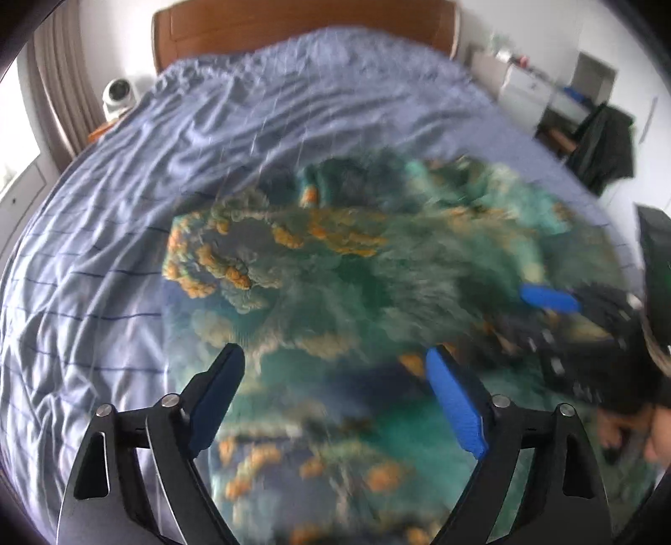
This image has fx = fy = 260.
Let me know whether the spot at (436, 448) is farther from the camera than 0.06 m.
Yes
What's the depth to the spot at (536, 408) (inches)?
5.3 in
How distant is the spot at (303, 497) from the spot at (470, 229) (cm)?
26.0 cm
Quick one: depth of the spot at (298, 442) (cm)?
13.6 cm
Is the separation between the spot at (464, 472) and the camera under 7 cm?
No
